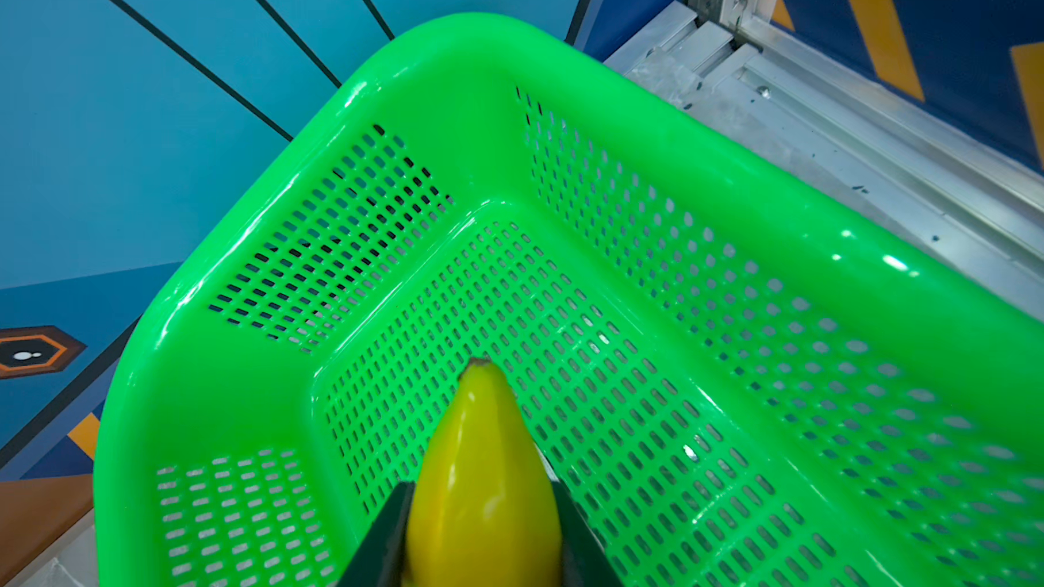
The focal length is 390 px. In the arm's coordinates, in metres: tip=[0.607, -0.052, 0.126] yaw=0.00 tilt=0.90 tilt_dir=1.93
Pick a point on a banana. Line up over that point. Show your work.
Banana: at (478, 423)
Going straight down, the gripper lands at: (482, 502)
Gap right in the picture: about 0.007 m
Gap up in the picture: about 0.017 m
Picture right, in the arm's axes = (cos(yaw), sin(yaw)) = (cos(0.00), sin(0.00)) = (1.000, 0.000)
Picture up, in the arm's axes = (-sin(yaw), cos(yaw)) = (0.000, 1.000)
Move = gap right * picture right + gap up * picture up = 0.007 * (1.000, 0.000) + 0.017 * (0.000, 1.000) = (0.007, 0.017) m
New position = tip + move = (0.607, -0.052) + (0.007, 0.017) = (0.614, -0.035) m
Length of the move = sqrt(0.007^2 + 0.017^2) = 0.018 m
Lined up before moving (within 0.02 m)? 0.018 < 0.02, so yes
